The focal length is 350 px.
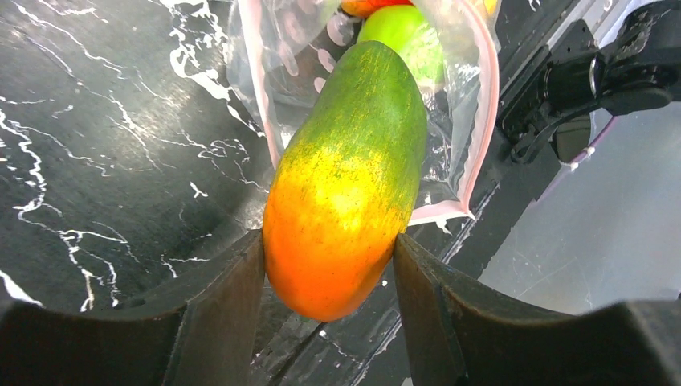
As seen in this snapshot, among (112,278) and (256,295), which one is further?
(112,278)

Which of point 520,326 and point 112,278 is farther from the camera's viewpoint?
point 112,278

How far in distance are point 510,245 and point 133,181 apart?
0.399 m

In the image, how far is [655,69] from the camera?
0.296 metres

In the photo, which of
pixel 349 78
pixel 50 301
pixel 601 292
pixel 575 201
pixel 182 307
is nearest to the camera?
pixel 182 307

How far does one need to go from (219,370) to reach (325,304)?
0.050 m

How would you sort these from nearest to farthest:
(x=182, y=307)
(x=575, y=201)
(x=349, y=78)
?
1. (x=182, y=307)
2. (x=349, y=78)
3. (x=575, y=201)

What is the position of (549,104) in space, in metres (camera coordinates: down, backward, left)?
(-0.108, -0.405, -0.254)

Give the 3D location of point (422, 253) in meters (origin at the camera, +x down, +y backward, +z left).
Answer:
(0.019, -0.114, -0.029)

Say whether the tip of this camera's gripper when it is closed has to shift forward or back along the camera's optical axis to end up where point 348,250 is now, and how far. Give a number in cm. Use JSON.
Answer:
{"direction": "back", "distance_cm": 2.9}

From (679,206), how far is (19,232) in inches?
33.77

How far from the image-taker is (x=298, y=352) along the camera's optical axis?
317 millimetres

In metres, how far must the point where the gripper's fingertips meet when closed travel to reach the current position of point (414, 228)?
0.230

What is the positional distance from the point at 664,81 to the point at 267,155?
0.350 meters

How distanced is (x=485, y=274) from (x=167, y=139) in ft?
1.174

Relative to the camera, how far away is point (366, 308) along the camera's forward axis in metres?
0.342

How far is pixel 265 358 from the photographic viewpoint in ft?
1.000

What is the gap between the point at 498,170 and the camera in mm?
401

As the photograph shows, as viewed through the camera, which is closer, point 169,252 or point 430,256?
point 430,256

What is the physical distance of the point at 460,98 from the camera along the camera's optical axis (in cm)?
18.5

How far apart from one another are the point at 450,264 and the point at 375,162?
289mm

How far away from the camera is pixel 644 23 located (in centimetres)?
31.1

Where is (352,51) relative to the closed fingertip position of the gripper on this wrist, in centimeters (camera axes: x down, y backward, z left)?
(-8.2, -0.4, -1.1)

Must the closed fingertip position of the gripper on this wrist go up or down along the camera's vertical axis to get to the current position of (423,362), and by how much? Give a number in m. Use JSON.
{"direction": "down", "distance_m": 0.029}

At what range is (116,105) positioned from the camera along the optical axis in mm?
247

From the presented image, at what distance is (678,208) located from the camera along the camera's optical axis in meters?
0.571

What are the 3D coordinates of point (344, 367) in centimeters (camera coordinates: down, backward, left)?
(16.6, -33.5, -1.0)
